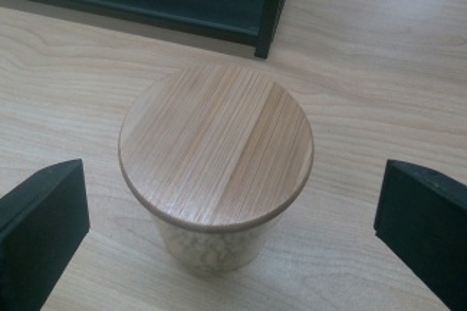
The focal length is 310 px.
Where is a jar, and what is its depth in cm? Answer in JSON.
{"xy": [237, 215], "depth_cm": 9.4}
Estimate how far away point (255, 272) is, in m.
0.167
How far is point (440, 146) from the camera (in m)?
0.205
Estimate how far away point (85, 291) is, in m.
0.163
